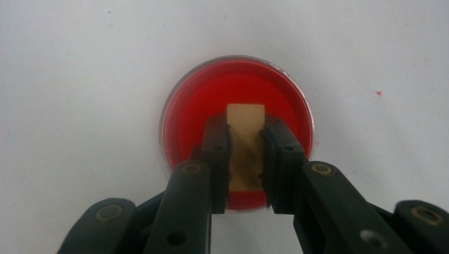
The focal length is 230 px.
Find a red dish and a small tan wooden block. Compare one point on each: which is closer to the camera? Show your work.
Red dish: pixel (233, 79), depth ~ 11.9 cm
Small tan wooden block: pixel (245, 114), depth ~ 9.3 cm
Comparison: 9.3 < 11.9
Closer to the camera: small tan wooden block
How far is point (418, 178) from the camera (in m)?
0.143
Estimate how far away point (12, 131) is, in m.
0.119
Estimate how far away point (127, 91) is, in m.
0.125
